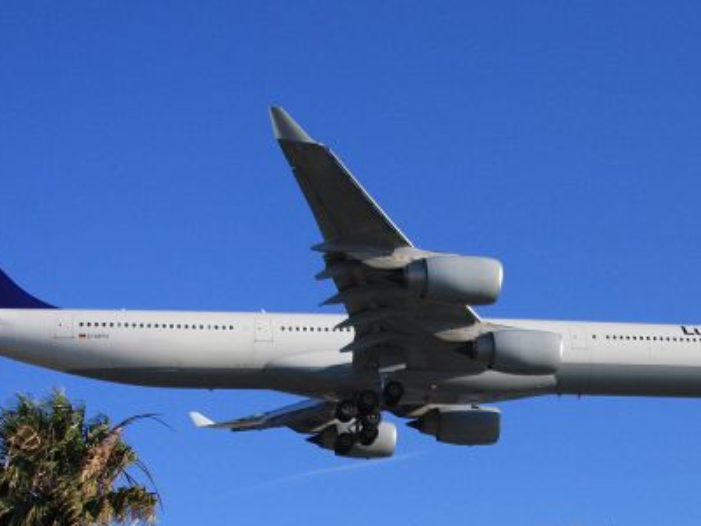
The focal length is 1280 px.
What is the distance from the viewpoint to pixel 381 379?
28.2 m

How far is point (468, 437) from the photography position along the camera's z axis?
30.4 metres

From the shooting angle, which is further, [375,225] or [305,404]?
[305,404]

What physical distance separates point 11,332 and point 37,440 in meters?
6.02

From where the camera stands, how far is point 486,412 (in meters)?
30.4

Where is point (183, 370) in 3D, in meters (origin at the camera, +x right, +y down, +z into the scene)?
(-3.65, 2.35, 28.01)

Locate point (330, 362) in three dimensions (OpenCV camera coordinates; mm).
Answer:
(-441, 2173, 28095)

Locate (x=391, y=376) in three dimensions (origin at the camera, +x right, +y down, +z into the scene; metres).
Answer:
(0.90, 2.46, 27.83)

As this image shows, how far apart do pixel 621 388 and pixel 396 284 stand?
6712 mm

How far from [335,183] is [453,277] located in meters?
2.85

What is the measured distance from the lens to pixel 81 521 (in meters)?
21.7

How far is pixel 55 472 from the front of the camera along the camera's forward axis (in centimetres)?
2231

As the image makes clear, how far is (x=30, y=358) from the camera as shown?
28.2 m

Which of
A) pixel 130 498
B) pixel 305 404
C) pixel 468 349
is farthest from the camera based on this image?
pixel 305 404

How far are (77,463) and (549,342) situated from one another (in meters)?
9.61

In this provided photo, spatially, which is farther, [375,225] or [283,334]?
[283,334]

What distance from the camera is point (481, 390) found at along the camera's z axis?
1115 inches

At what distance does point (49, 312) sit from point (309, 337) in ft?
19.0

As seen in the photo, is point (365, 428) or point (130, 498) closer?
point (130, 498)

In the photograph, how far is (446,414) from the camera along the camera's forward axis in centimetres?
3047

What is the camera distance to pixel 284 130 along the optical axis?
2153 cm

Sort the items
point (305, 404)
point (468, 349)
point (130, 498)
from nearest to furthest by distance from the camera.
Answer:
1. point (130, 498)
2. point (468, 349)
3. point (305, 404)

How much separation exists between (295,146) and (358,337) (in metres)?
6.60
